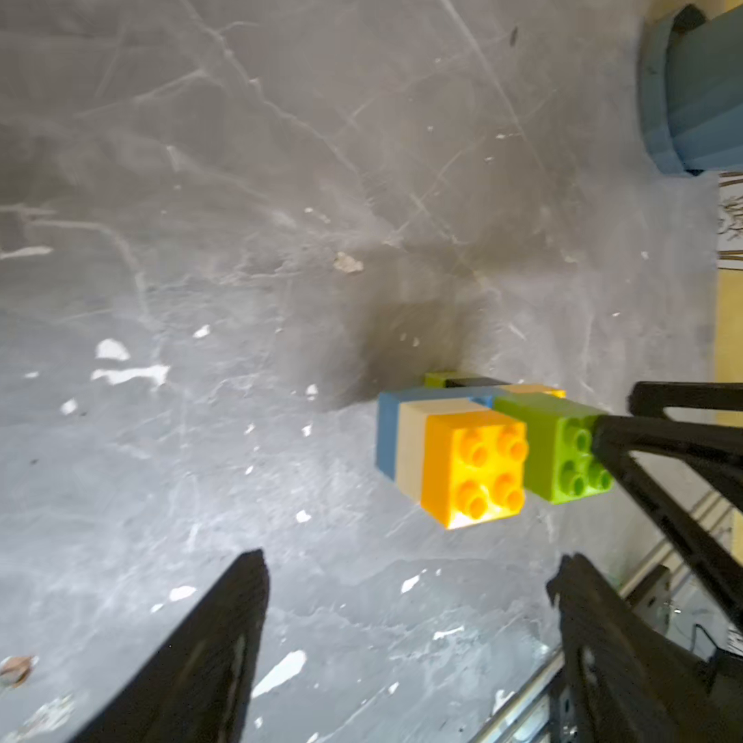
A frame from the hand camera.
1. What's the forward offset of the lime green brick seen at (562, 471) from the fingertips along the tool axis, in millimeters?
77 mm along the approach axis.
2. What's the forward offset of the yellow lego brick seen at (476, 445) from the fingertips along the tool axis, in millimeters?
64 mm along the approach axis.
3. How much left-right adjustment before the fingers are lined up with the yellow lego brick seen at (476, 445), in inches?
Roughly 1 in to the right.
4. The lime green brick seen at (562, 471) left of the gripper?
no
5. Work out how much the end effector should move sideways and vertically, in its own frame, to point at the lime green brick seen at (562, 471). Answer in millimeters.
You'd move 63 mm to the right and 44 mm down.
